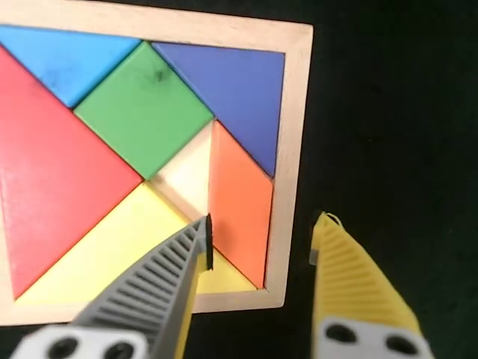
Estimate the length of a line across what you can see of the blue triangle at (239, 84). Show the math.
Real span: about 3.3 cm
Edges: (211, 111), (276, 52)
Span in the image = sqrt((276 - 211)^2 + (111 - 52)^2) = 88 px
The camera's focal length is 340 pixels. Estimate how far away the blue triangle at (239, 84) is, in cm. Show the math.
Distance = focal length * real span / span in the image = 340 * 3.3 / 88 = 12.8 cm
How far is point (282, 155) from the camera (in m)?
0.14
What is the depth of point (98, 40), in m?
0.12
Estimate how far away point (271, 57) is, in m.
0.13
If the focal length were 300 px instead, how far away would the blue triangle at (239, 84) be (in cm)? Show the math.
Distance = focal length * real span / span in the image = 300 * 3.3 / 88 = 11.2 cm
